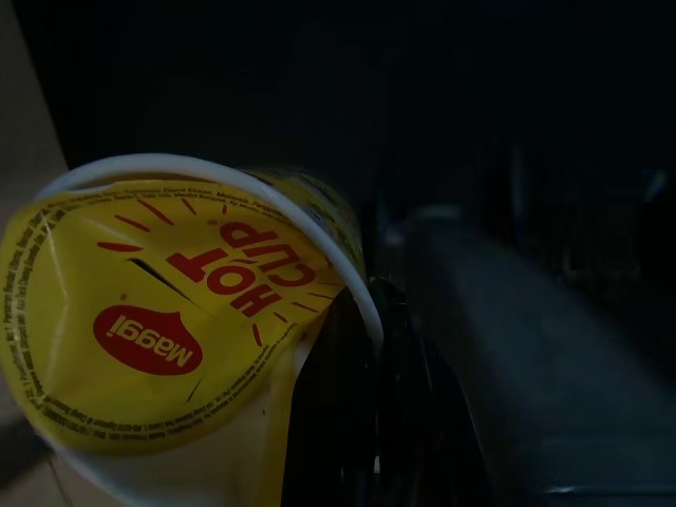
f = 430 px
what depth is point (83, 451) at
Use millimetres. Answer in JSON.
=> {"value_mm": 88}
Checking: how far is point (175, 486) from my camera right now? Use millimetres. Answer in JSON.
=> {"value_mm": 99}
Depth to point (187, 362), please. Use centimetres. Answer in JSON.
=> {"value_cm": 10.6}
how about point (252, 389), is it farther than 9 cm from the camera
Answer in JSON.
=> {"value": true}
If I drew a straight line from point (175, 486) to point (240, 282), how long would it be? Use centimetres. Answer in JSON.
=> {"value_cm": 5.0}
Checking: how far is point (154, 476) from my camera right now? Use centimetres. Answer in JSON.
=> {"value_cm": 9.7}
